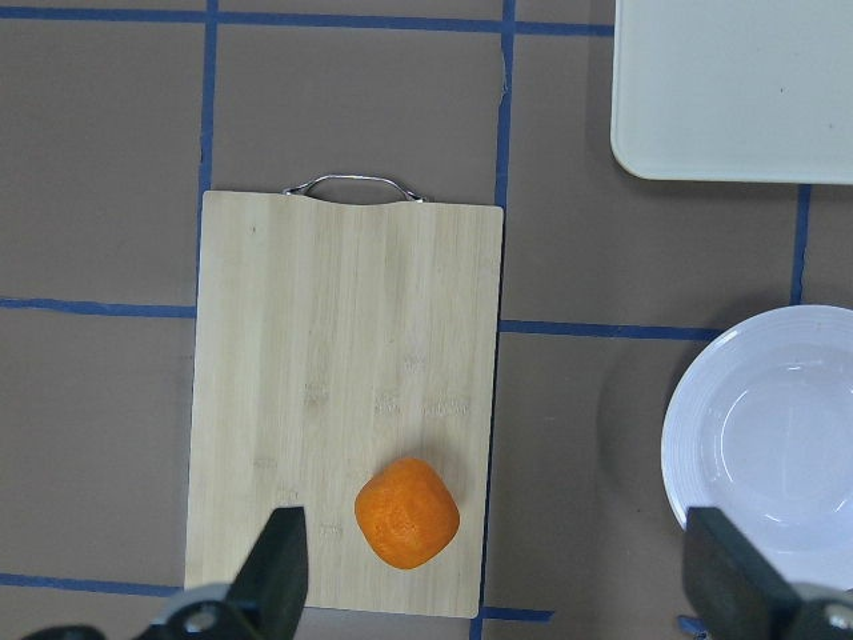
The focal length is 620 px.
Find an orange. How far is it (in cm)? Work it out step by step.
Location: (407, 512)
Edges: (379, 473), (434, 555)
Apparent size = sqrt((434 - 379)**2 + (555 - 473)**2) = 99 px
Actual size ~ 6.9 cm
Depth = focal length * actual size / apparent size = 620 * 6.9 / 99 = 43.2 cm
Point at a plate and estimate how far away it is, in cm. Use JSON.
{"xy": [756, 443], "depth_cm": 49.3}
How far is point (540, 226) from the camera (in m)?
0.50
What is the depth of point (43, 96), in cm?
50.7
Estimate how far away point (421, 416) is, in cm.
49.5
